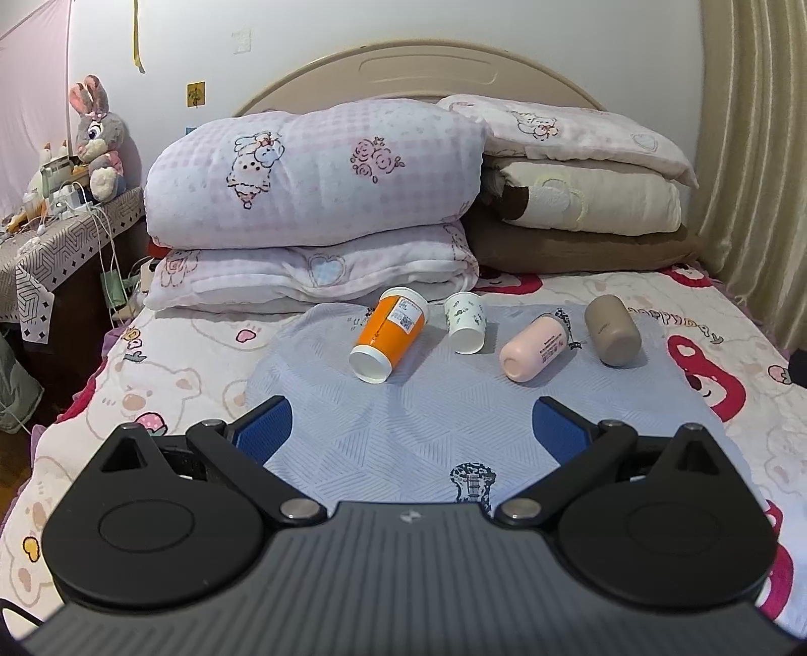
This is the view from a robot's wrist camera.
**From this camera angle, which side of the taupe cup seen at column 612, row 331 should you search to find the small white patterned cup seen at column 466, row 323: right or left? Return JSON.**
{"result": "left"}

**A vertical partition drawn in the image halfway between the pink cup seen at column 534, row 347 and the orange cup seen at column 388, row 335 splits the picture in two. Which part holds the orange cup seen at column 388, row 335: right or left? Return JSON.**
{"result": "left"}

